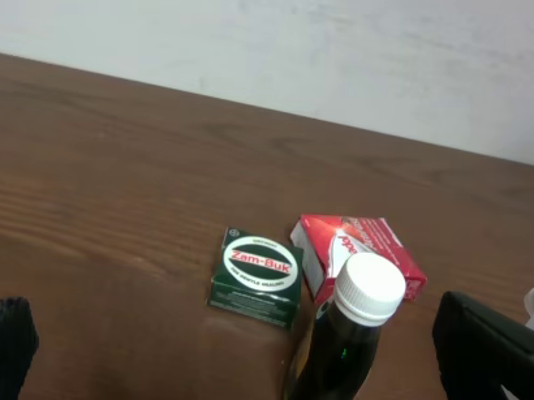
[request] Planning a pinch grasp: is the green Zam-Buk box near (257, 276) narrower than the 10 centimeters finger gap? Answer in JSON.
[reply] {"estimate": true}
[request] Give the depth of the red box near (330, 236) relative to the camera. Measure in centimetres. Answer in JSON.
[reply] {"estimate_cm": 33.5}
[request] I need the actual distance from the red box near (330, 236) to the green Zam-Buk box near (257, 276), not the on-screen one. Measure in centimetres. Answer in JSON.
[reply] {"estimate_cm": 7.5}
